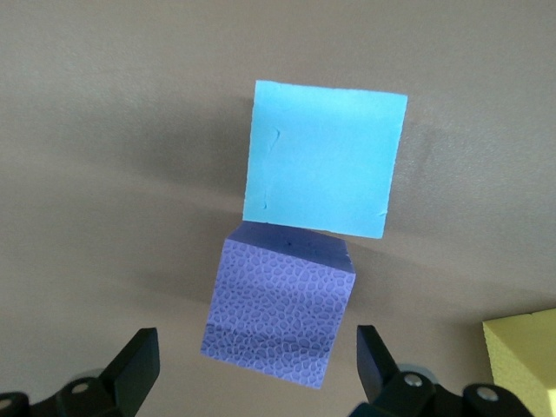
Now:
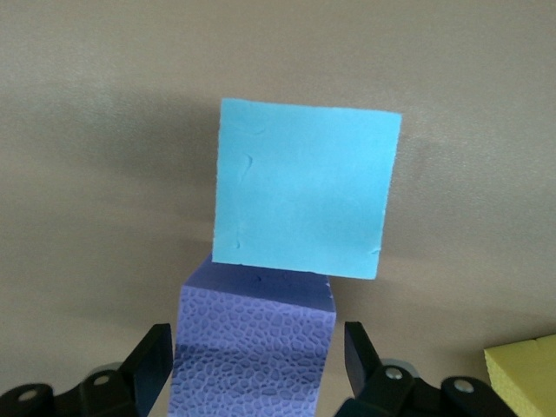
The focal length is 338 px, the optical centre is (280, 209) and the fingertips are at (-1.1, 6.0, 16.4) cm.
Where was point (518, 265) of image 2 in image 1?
[515, 244]
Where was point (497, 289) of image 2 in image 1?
[496, 265]
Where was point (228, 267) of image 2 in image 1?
[258, 226]
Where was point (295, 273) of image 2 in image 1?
[316, 236]
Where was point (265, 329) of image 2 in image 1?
[293, 283]
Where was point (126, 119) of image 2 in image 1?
[166, 104]
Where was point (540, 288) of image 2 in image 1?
[536, 266]
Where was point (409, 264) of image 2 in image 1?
[414, 239]
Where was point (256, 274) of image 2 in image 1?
[287, 240]
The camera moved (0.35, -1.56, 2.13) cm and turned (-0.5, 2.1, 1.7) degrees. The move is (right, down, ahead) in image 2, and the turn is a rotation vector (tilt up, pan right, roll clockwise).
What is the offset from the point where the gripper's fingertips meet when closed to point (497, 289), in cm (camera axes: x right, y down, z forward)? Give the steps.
In image 1: (496, 265)
Lens distortion: small
Without the rotation = (496, 265) rotated by (0.5, -2.1, -1.7) degrees = (480, 255)
Parallax in y = 255 - 289 = -34 px
Pixels from centre = 255 - 209 = 46 px
Depth = (focal length · move down - pixels from centre · move ahead) / parallax = (338 · (-1.56) - 46 · 2.13) / (-34) = (-527.28 - 97.98) / (-34) = -625.26 / (-34) = 18.4 cm
Right of the camera ≈ 12.0 cm
Down from the camera ≈ 4.4 cm
Offset = (right, down, depth) - fingertips = (12.0, 4.4, 18.4) - (-1.1, 6.0, 16.4) = (13.1, -1.6, 2.0) cm
Between the fingers? no
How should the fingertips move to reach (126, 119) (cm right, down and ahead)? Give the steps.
In image 1: (166, 104)
Lens distortion: small
Without the rotation = (166, 104) rotated by (0.5, -2.1, -1.7) degrees = (149, 103)
Parallax in x = 149 - 126 = 23 px
Pixels from centre = 149 - 280 = -131 px
Depth = (focal length · move right - pixels from centre · move ahead) / parallax = (338 · 0.35 - (-131) · 2.13) / 23 = (118.3 - (-279.03)) / 23 = 397.33 / 23 = 17.3 cm
Right of the camera ≈ -8.0 cm
Down from the camera ≈ -4.7 cm
Offset = (right, down, depth) - fingertips = (-8.0, -4.7, 17.3) - (-1.1, 6.0, 16.4) = (-6.9, -10.7, 0.9) cm
Between the fingers? no
